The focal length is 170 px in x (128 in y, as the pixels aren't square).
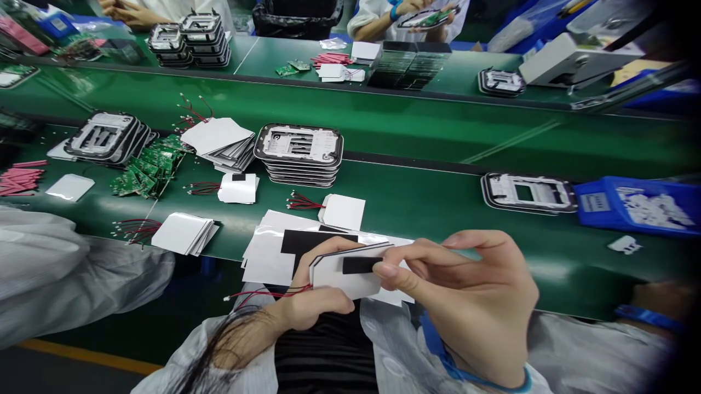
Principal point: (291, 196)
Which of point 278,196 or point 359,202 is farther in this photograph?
point 278,196

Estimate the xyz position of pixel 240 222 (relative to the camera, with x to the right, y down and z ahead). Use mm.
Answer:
(-113, 76, 382)

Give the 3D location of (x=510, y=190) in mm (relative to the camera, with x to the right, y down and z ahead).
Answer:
(511, -20, 396)

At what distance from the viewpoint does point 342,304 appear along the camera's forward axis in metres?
0.13

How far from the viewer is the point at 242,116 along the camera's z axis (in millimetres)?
485

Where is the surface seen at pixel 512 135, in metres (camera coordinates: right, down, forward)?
(0.841, -0.307, 0.645)

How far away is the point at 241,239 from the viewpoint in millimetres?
369

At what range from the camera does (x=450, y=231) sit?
38.36 inches

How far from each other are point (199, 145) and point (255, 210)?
19.9 centimetres

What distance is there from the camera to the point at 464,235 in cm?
12.1

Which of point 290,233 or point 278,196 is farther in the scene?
point 278,196

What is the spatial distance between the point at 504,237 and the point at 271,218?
0.32 meters

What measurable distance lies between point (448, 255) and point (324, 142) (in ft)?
0.93

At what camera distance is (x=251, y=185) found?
1.271 ft

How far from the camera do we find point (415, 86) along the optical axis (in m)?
0.54

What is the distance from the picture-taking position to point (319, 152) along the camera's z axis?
12.51 inches

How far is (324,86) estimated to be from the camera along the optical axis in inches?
21.54

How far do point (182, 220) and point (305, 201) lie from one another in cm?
25.8

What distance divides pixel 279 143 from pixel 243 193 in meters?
0.16

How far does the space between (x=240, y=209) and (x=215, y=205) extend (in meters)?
0.06
